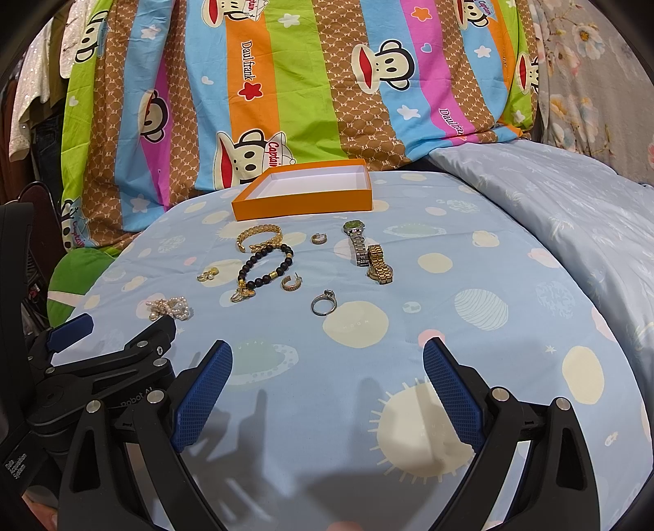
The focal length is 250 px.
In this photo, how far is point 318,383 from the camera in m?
0.151

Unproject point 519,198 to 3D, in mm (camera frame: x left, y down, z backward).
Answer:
(-274, -109, -276)

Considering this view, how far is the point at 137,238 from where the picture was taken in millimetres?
399

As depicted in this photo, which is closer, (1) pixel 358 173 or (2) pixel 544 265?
(2) pixel 544 265

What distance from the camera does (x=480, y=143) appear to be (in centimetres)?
57.1

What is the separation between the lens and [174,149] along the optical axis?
592 mm

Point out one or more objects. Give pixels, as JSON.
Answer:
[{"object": "silver ring", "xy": [324, 304]}]

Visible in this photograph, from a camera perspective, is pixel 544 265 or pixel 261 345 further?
pixel 544 265

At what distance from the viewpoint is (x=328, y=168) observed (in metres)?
0.499

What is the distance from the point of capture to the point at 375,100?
1.865 feet

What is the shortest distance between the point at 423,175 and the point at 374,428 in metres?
0.482

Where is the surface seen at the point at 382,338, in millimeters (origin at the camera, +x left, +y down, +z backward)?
(-39, 45, -173)

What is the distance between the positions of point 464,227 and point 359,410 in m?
0.255

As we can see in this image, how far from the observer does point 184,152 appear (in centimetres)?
59.6

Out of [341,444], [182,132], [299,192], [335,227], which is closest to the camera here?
[341,444]

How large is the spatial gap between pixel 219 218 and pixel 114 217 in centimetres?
42.8

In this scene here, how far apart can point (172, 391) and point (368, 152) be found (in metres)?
0.608

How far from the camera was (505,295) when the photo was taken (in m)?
0.184
